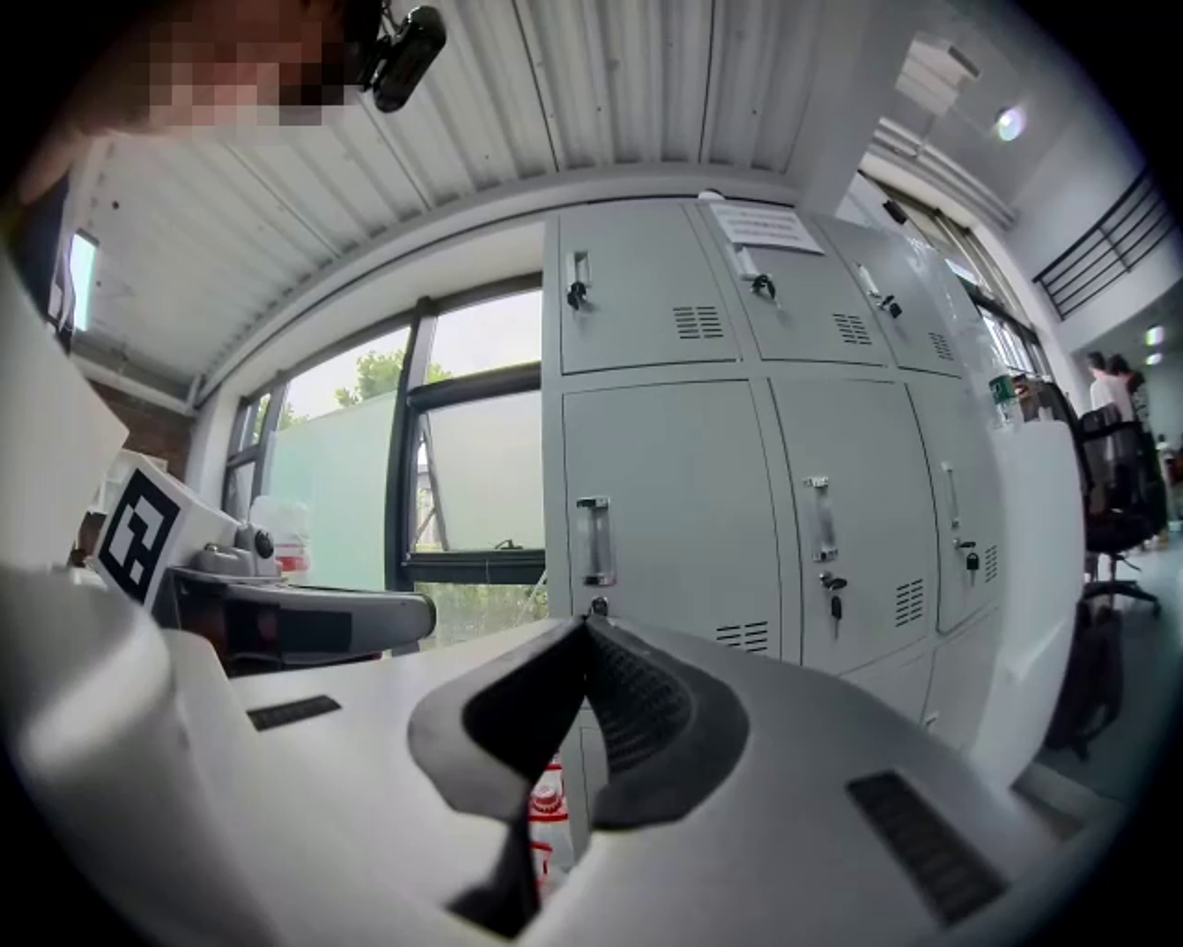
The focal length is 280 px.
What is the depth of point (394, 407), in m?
1.213
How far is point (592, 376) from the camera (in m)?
0.372
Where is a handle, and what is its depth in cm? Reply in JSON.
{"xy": [597, 528], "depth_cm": 33.3}
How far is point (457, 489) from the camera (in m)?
1.276
